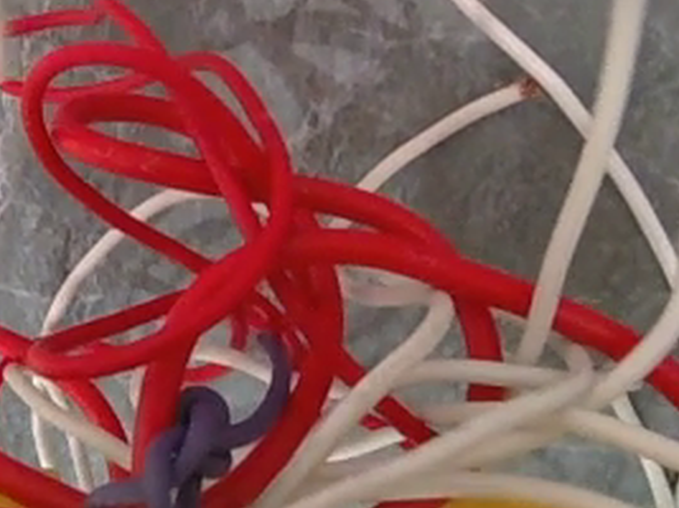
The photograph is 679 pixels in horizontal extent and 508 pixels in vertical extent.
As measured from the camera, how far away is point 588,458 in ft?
0.384

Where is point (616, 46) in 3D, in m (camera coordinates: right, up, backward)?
(0.028, 0.021, -0.101)

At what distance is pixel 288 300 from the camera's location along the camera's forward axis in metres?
0.086

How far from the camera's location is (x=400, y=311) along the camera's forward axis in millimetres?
118

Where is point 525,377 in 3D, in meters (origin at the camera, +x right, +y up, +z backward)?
(0.016, -0.010, -0.089)

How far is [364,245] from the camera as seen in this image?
0.273 ft

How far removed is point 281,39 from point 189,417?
4.8 centimetres

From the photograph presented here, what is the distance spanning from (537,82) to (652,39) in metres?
0.012

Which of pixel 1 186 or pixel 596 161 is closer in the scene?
pixel 596 161

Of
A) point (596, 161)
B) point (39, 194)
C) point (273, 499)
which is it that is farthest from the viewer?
point (39, 194)

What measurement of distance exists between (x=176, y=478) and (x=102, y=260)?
0.183 ft

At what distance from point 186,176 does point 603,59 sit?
44 millimetres

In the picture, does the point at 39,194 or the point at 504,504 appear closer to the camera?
the point at 504,504

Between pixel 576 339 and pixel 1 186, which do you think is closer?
pixel 576 339

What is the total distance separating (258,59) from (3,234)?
46 mm

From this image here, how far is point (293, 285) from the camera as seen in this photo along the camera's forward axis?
0.086 meters

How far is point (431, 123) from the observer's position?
4.33 inches

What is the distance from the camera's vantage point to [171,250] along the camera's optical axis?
0.121 metres

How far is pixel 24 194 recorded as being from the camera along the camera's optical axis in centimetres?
12.9

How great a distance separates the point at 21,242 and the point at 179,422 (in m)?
0.060

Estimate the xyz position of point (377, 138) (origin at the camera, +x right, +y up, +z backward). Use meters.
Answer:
(0.004, 0.013, -0.112)

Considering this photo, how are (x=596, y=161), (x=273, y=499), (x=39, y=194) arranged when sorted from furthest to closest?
(x=39, y=194) → (x=596, y=161) → (x=273, y=499)

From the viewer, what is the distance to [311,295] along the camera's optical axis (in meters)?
0.086
